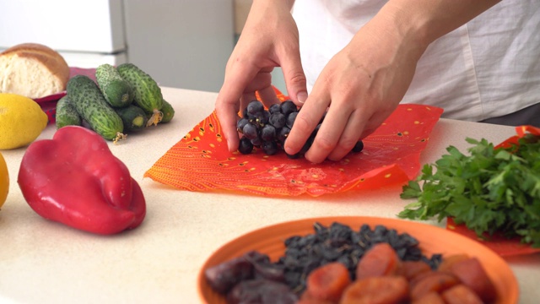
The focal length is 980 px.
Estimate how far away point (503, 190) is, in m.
0.810
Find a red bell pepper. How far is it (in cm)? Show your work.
Pixel: (81, 183)
Edge pixels: (25, 153), (142, 219)
Size in the image = √((142 − 25)² + (219 − 153)²) = 134 px
Real size ≈ 12.3 cm
Depth = focal length × real size ÷ size in the image = 980 × 12.3 ÷ 134 = 90.0 cm
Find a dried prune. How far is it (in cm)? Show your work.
Pixel: (229, 274)
Edge pixels: (208, 282), (252, 265)
Size in the image = √((252 − 208)² + (282 − 265)²) = 47 px
Real size ≈ 3.5 cm
Depth = focal length × real size ÷ size in the image = 980 × 3.5 ÷ 47 = 73.0 cm
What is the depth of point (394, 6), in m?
1.019
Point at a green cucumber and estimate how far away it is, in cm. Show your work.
Pixel: (94, 108)
Edge pixels: (72, 78), (119, 139)
Size in the image = √((119 − 72)² + (139 − 78)²) = 77 px
Real size ≈ 9.3 cm
Depth = focal length × real size ÷ size in the image = 980 × 9.3 ÷ 77 = 118.4 cm
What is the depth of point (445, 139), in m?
1.123
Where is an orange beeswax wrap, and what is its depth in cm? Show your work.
Pixel: (299, 173)
Edge pixels: (144, 176), (423, 148)
Size in the image = √((423 − 144)² + (176 − 148)²) = 280 px
Real size ≈ 29.8 cm
Depth = focal length × real size ÷ size in the image = 980 × 29.8 ÷ 280 = 104.3 cm
